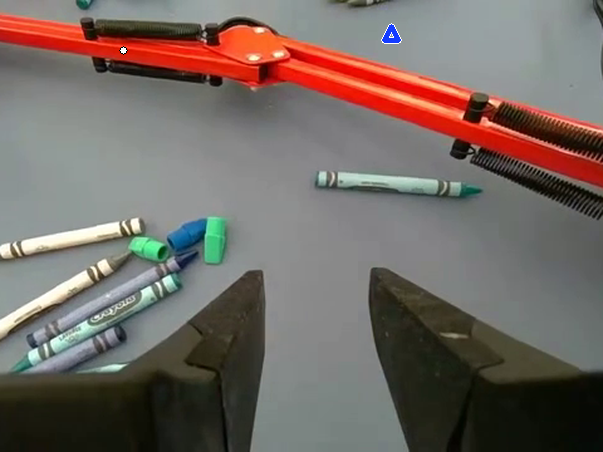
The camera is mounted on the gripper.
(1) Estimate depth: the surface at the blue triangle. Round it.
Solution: The camera is separated from the surface at the blue triangle by 28 cm.
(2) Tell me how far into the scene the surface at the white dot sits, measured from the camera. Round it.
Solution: The camera sees the surface at the white dot at a depth of 23 cm.
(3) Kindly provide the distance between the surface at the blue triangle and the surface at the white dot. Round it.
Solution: The surface at the white dot lies at a distance from the surface at the blue triangle of about 18 cm.
